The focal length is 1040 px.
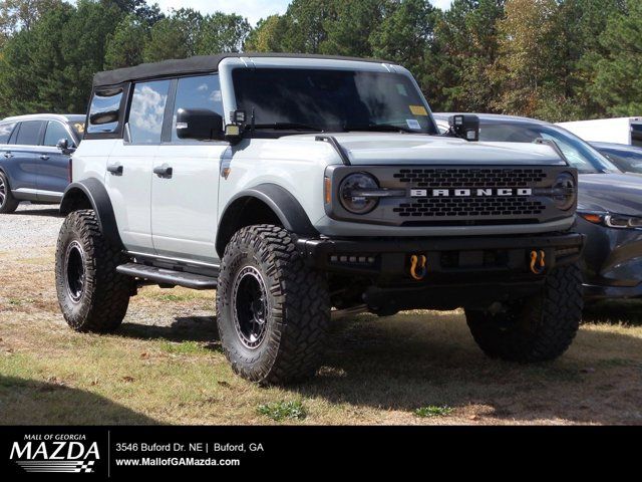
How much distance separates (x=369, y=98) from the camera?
285 inches

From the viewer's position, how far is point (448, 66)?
208 feet

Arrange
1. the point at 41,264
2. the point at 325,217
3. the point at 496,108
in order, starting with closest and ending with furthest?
the point at 325,217, the point at 41,264, the point at 496,108

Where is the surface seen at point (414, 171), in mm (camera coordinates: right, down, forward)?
(519, -385, 5766)

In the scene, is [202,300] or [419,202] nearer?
[419,202]

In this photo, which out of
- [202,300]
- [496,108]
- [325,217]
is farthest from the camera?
[496,108]

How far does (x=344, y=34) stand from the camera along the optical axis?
6938 centimetres

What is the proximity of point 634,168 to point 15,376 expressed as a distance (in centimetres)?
919

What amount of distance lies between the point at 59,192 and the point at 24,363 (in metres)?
12.3

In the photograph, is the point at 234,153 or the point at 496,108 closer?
the point at 234,153

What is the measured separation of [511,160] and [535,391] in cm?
139

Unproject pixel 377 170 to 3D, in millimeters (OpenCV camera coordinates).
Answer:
(309, -385, 5684)

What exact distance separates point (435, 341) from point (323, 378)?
5.71 feet

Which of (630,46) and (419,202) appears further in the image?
(630,46)

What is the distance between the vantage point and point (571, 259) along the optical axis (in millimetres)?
6359

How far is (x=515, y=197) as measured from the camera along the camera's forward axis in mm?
6098

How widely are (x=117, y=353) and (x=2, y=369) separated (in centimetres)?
93

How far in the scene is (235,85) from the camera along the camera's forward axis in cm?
695

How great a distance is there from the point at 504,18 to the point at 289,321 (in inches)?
2310

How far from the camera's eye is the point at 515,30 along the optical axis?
189 ft

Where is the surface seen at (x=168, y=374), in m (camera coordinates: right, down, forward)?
(-0.97, 0.85, 6.64)

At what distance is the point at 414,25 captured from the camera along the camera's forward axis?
67.8 metres

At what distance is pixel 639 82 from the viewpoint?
4678cm
